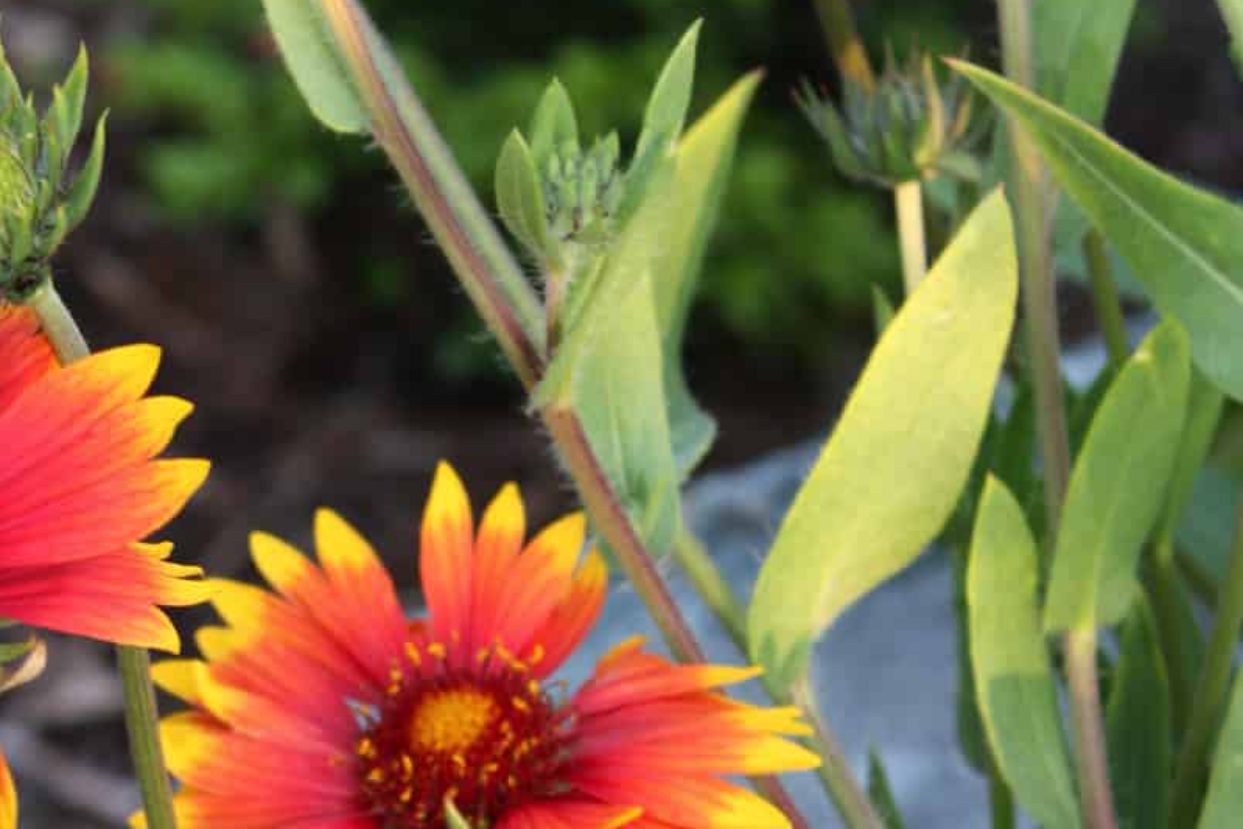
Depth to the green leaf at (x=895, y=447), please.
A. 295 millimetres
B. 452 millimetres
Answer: B. 452 millimetres
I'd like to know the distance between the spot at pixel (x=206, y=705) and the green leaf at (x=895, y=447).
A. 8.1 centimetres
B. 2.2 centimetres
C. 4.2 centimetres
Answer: A. 8.1 centimetres
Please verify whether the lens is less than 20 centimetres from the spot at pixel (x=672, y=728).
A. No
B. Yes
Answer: A. No
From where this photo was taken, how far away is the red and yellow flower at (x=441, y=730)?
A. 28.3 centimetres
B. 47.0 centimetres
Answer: B. 47.0 centimetres
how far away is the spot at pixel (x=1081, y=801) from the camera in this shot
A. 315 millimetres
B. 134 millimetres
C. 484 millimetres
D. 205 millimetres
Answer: C. 484 millimetres
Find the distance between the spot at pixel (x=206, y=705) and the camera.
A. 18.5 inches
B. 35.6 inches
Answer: A. 18.5 inches
